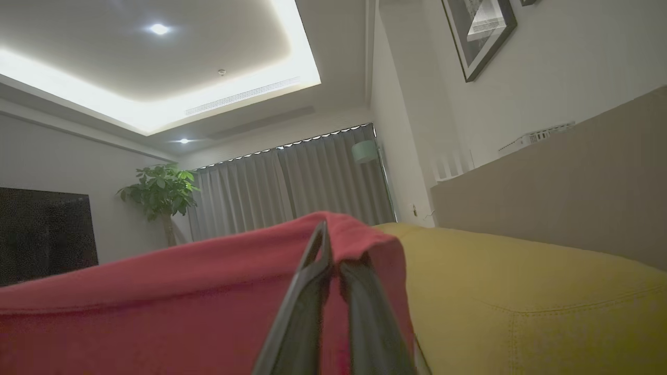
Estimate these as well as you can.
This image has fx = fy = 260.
Q: how far away is the yellow cushion at (521,291) from the camera in this shot
a) 0.34 meters
b) 0.24 meters
A: a
Q: how far away is the surface at (267,127) from the camera in this shot
a) 3.80 meters
b) 7.63 meters
c) 15.34 meters
A: a
Q: how far away is the surface at (46,141) from the camera in this shot
a) 3.98 meters
b) 2.18 meters
A: b
Q: how far away is the surface at (169,150) from the camera in this shot
a) 0.87 meters
b) 3.83 meters
c) 1.82 meters
d) 8.05 meters
A: b
Q: how far away is the surface at (261,125) from the camera in this shot
a) 6.07 meters
b) 9.99 meters
c) 3.69 meters
A: c
Q: how far away is the surface at (374,77) from the camera in this shot
a) 0.25 meters
b) 1.19 meters
c) 0.54 meters
d) 2.60 meters
A: d
Q: Estimate the camera's range to the surface at (366,87).
a) 9.88 meters
b) 5.54 meters
c) 1.74 meters
d) 3.11 meters
A: d
